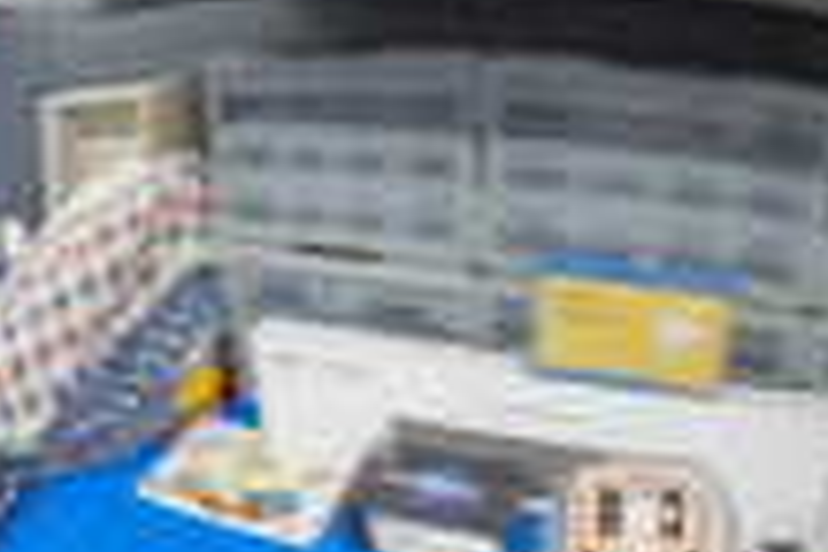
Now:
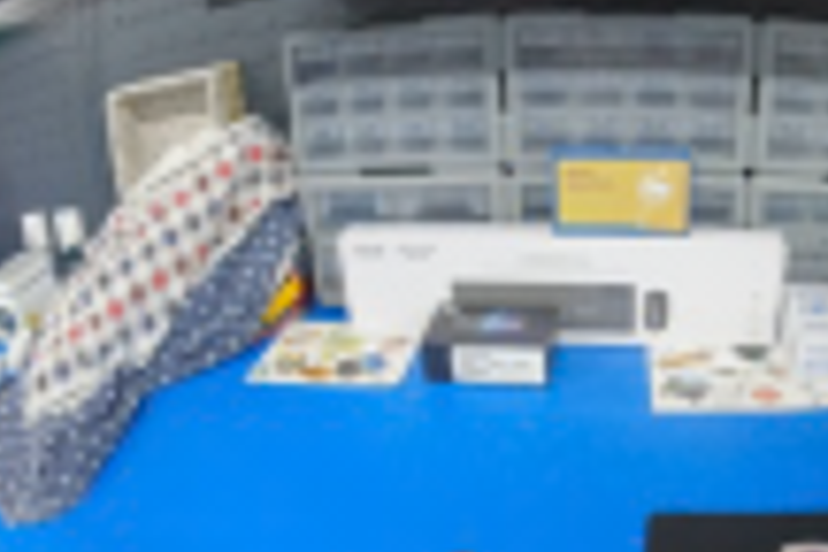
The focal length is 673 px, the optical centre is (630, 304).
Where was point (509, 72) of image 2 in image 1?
[491, 137]
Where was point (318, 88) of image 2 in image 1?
[247, 129]
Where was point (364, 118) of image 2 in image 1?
[300, 177]
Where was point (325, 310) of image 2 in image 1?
[246, 412]
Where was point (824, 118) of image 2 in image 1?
out of view
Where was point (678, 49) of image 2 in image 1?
[734, 129]
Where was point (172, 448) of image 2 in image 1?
out of view
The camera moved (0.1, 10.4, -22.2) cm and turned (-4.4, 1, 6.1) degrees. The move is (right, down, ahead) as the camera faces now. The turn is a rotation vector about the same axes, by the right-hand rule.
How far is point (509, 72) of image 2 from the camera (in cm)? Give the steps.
Same point in image 1: (491, 137)
Lens distortion: too large to triangulate
Depth ≈ 73.9 cm
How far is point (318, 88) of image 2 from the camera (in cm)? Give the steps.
Same point in image 1: (247, 129)
Lens distortion: too large to triangulate
Depth ≈ 75.2 cm
